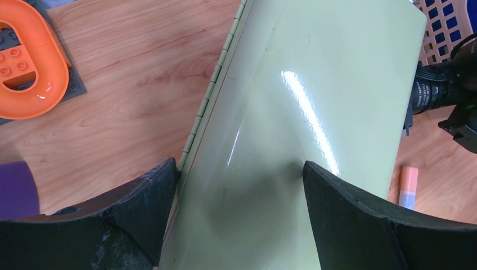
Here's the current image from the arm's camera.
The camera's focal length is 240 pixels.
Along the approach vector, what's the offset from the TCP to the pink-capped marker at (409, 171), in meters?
0.120 meters or so.
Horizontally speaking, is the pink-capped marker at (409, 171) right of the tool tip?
Yes
